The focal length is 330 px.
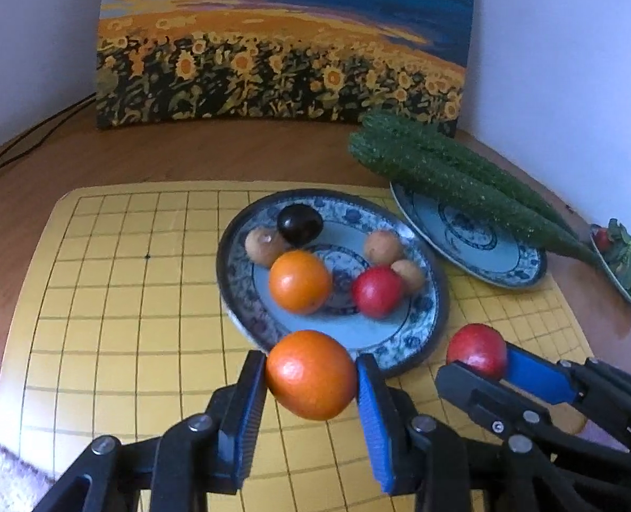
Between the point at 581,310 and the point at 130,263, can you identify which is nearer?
the point at 130,263

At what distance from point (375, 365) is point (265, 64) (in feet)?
1.122

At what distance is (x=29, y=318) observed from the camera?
0.138 metres

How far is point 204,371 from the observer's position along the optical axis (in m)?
0.151

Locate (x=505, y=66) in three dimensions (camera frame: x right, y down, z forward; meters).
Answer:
(0.314, -0.320, 0.406)

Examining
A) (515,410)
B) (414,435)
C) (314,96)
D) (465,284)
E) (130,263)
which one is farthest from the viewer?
(314,96)

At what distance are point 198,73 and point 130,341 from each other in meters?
0.289

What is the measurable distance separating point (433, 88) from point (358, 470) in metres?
0.465

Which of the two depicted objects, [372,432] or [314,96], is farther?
[314,96]

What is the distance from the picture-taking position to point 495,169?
0.916 ft

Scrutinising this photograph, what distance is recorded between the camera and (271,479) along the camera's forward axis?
0.123m

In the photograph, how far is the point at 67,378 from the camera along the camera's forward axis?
125 millimetres

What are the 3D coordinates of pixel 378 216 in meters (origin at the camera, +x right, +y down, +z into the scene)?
(0.048, -0.030, 0.247)

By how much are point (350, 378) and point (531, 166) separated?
55.6 cm

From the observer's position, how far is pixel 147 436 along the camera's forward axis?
0.397 feet

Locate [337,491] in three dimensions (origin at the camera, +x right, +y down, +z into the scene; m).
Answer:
(0.011, 0.110, 0.124)

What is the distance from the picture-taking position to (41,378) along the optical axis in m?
0.119

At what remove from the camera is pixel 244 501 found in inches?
4.43

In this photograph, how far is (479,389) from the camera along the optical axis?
11.1 cm

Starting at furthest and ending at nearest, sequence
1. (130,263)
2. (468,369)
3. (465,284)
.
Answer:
1. (465,284)
2. (130,263)
3. (468,369)

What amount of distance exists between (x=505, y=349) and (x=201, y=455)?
0.133 metres

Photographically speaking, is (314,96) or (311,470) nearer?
(311,470)

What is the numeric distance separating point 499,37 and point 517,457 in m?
0.583
